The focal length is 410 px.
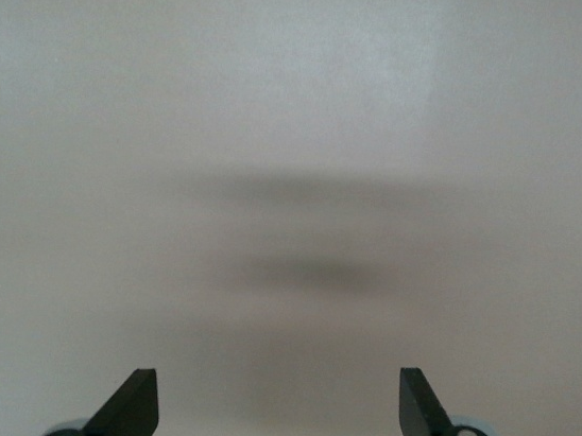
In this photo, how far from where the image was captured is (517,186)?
0.410 metres

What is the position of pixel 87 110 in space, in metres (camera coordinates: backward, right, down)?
(-0.440, -0.214, -0.113)

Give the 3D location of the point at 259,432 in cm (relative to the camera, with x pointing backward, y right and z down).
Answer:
(-51.2, -3.9, 26.9)

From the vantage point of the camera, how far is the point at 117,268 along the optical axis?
18.89 inches

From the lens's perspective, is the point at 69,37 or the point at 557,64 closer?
the point at 557,64

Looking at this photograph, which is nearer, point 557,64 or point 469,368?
point 557,64

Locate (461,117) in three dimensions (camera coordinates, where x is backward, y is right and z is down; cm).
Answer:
(-40.1, 16.9, -10.0)

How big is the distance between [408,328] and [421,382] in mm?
344

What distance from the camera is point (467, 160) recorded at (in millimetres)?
410

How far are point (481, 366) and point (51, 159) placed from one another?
53.4 centimetres

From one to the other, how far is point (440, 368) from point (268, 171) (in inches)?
11.76

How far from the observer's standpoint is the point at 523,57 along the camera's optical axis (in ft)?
1.256

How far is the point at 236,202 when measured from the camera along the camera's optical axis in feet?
1.462

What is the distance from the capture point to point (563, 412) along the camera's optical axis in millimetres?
462

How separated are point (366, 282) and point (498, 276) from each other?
142 millimetres

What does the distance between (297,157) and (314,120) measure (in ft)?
0.136

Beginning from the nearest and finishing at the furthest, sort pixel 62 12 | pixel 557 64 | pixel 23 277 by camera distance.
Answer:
pixel 557 64, pixel 62 12, pixel 23 277

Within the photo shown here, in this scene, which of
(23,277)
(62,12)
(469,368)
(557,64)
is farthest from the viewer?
(23,277)

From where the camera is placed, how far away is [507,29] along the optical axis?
1.242ft

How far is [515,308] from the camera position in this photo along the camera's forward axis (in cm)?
44.0

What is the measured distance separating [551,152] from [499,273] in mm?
135

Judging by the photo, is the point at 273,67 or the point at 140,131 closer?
the point at 273,67

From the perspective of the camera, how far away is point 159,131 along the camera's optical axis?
17.20 inches
